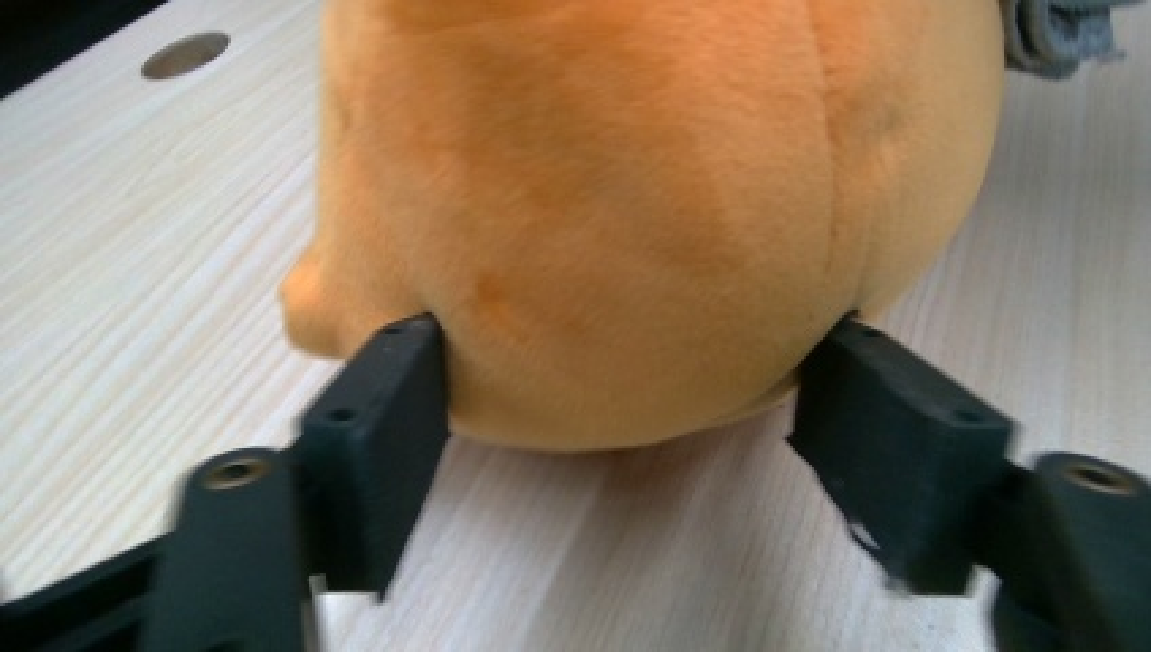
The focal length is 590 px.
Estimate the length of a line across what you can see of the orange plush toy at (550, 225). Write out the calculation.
Physical size ≈ 10.4 cm
Opposite edges: (318, 225), (959, 225)
Apparent size = 959 - 318 = 641 px
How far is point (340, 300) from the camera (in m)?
0.099
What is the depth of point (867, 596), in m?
0.115
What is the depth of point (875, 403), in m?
0.076
